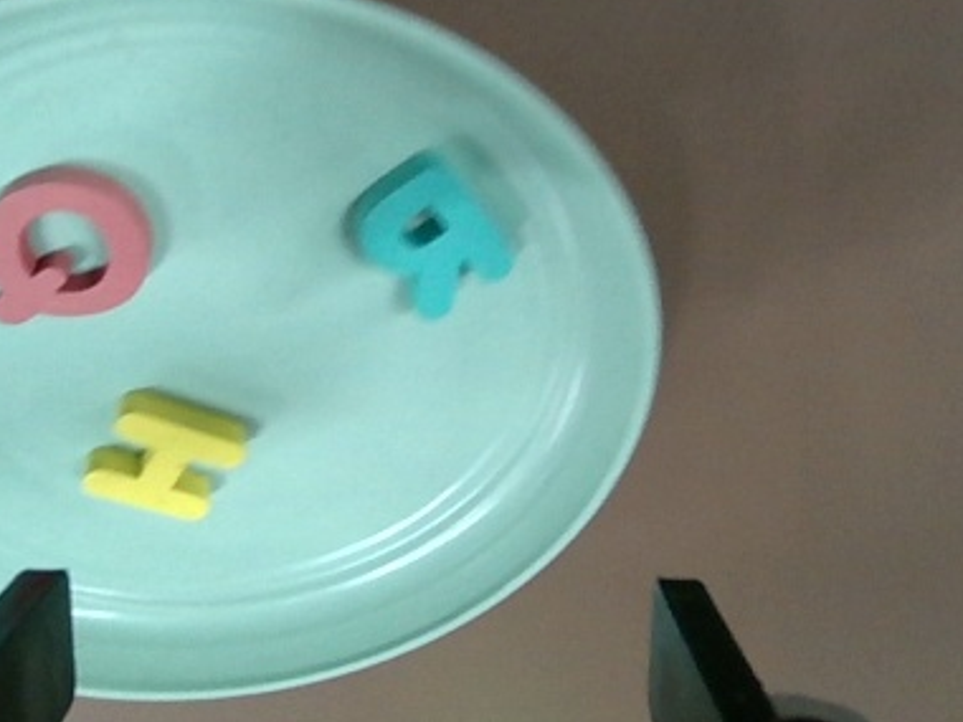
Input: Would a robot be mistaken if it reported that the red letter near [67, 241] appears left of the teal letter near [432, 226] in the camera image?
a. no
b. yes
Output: a
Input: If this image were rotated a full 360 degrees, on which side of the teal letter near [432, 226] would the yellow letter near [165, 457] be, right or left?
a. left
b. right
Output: a
